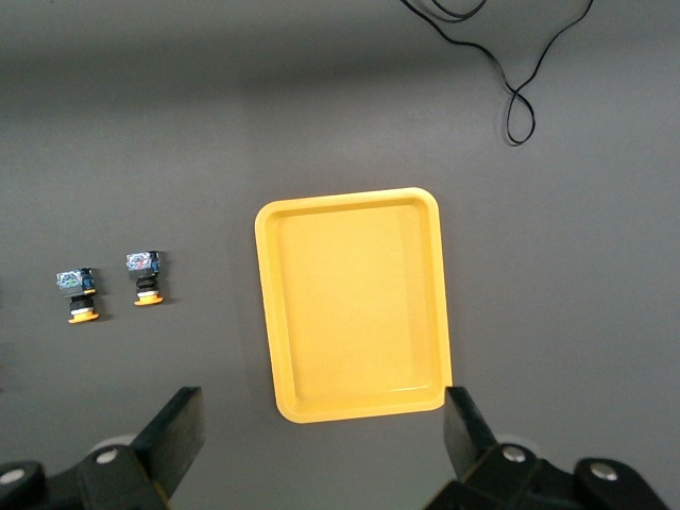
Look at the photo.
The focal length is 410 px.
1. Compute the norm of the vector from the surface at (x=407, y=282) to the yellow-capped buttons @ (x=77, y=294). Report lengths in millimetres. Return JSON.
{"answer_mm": 495}
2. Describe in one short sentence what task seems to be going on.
A robot gripper seems to be about to pick up small parts and put them in a tray.
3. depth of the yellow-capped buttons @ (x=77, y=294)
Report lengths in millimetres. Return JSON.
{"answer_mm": 607}
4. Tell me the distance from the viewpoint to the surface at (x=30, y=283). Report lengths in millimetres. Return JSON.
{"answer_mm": 630}
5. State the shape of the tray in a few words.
Rectangle with rounded corners
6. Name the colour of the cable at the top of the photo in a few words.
Black
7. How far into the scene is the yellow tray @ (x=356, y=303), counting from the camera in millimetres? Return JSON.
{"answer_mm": 631}
